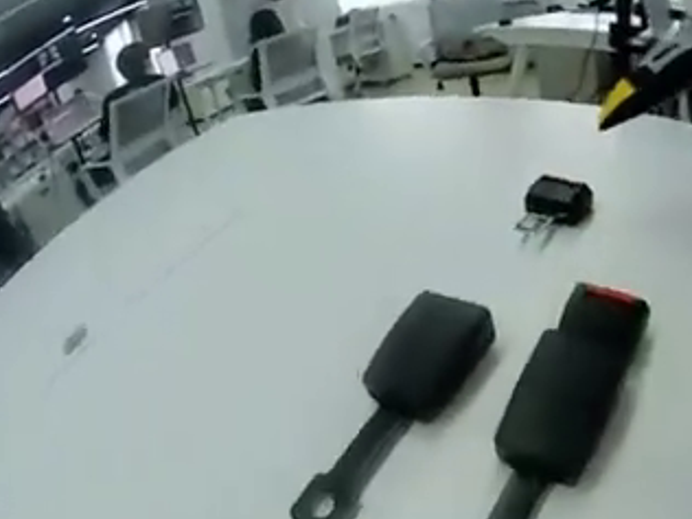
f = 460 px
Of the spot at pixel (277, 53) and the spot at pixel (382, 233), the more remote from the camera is the spot at pixel (277, 53).
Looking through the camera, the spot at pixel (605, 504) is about 168 mm away.
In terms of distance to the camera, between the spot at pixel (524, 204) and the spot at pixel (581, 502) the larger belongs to the spot at pixel (524, 204).
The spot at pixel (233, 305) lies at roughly 393 mm from the camera.
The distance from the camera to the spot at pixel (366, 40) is 4248 mm.
